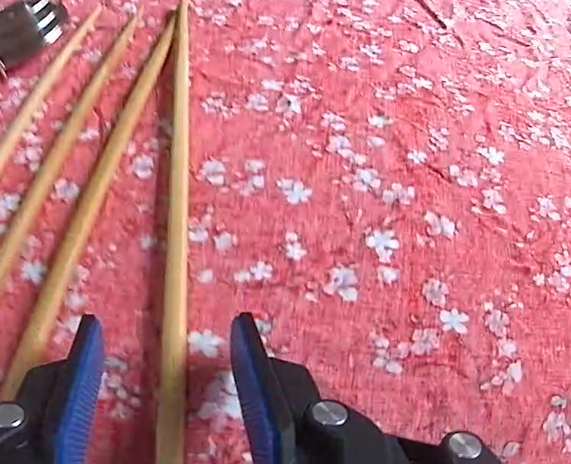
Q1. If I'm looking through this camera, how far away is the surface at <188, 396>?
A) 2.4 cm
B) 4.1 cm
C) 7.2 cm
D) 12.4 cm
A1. D)

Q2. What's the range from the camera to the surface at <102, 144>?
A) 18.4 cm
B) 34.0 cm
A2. A)

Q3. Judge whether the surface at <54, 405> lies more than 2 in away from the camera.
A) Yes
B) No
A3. A)

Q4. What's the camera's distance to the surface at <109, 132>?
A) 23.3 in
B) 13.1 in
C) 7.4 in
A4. C)

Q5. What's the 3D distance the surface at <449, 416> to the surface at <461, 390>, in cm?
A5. 0.9 cm

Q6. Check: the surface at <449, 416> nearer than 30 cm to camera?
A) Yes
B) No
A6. A)

